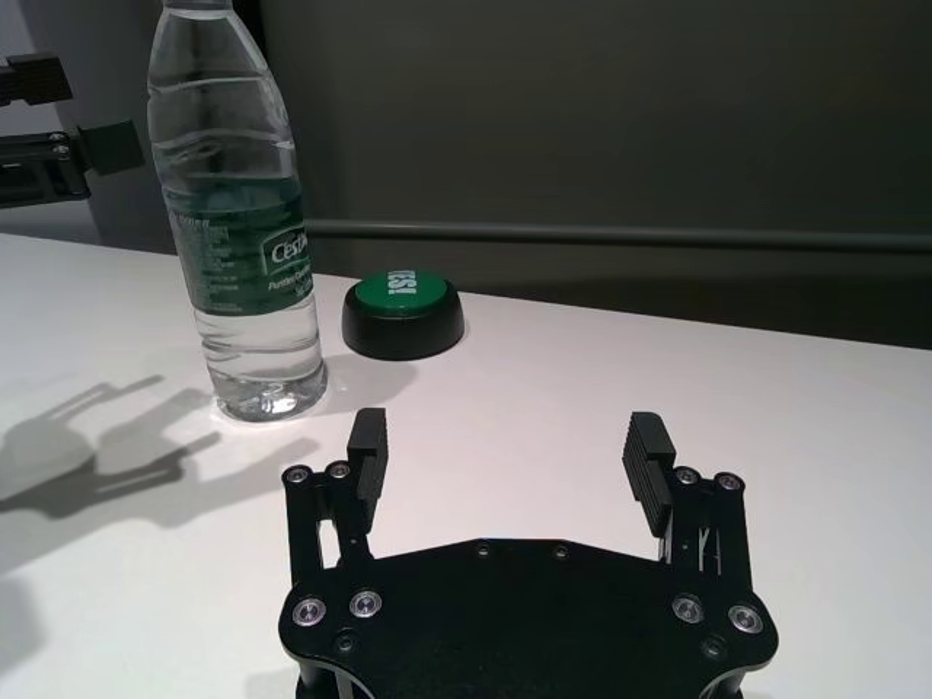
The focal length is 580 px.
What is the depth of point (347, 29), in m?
0.77
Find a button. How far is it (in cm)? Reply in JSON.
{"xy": [404, 309], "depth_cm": 36.4}
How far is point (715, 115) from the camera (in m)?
0.75
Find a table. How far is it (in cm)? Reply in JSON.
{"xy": [656, 366], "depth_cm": 36.3}
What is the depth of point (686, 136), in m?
0.77
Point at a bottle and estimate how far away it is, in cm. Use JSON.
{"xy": [241, 219], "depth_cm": 25.5}
